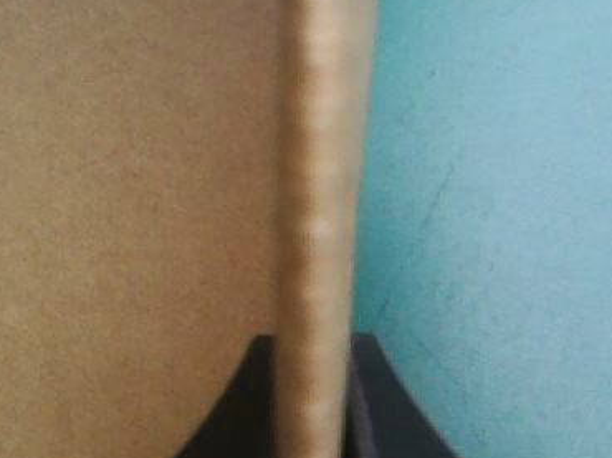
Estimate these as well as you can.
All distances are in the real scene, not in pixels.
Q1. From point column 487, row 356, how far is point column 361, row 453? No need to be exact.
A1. 20cm

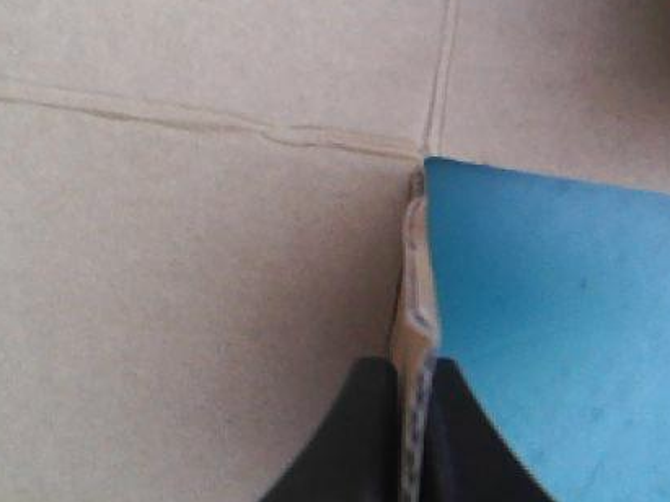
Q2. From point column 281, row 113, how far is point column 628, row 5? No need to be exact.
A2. 7cm

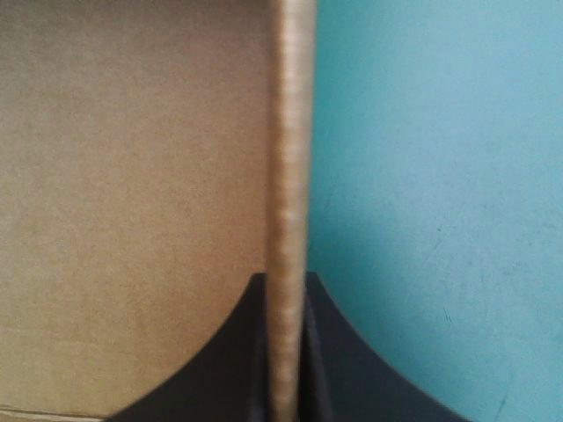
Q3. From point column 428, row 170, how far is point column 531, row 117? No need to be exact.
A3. 8cm

